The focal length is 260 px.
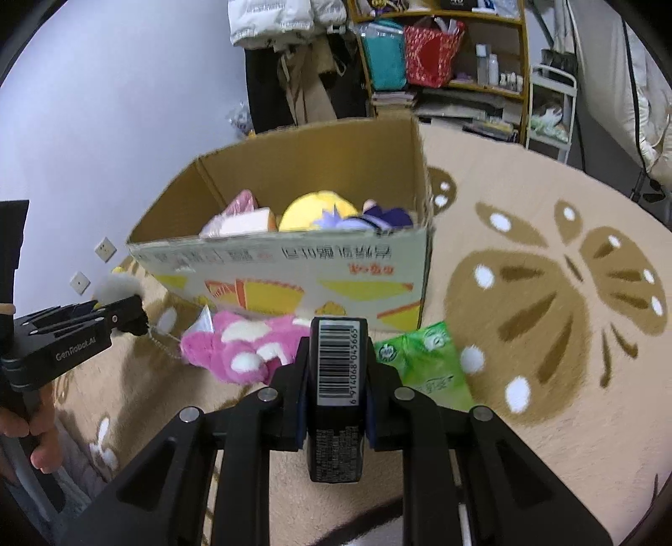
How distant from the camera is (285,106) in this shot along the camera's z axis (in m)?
0.97

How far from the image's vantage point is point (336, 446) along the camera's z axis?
7.9 centimetres

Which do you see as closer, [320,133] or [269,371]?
[269,371]

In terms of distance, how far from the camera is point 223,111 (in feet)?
3.27

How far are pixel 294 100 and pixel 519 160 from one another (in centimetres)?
102.6

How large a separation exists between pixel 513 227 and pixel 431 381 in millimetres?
201

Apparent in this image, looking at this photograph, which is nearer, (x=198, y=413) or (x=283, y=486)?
(x=198, y=413)

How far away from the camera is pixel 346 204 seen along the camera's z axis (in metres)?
0.24

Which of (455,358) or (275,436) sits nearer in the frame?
(275,436)

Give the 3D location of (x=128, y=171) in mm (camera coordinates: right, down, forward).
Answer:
(-904, -465, 786)

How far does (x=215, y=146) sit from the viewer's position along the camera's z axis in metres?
1.07

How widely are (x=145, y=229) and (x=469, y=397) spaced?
297 millimetres

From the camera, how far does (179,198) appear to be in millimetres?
236

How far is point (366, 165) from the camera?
233 millimetres

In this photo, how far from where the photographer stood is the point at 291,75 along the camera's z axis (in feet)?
2.82

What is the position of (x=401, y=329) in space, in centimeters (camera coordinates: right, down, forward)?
(5.1, 3.9, 19.1)

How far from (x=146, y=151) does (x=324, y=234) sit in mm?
1208
